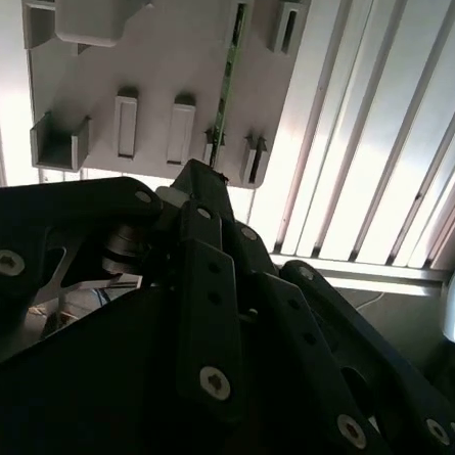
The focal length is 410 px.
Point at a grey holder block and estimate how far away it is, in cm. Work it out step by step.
Position in the image: (56, 148)
Edge pixels: (31, 138), (88, 145)
Size in the image = √((88 − 31)² + (145 − 138)²) = 57 px
Real size ≈ 4.6 cm
Distance = focal length × real size ÷ size in the image = 410 × 4.6 ÷ 57 = 33.1 cm
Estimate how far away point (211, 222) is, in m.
0.123
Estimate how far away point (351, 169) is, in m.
0.368
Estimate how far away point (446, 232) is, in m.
0.403
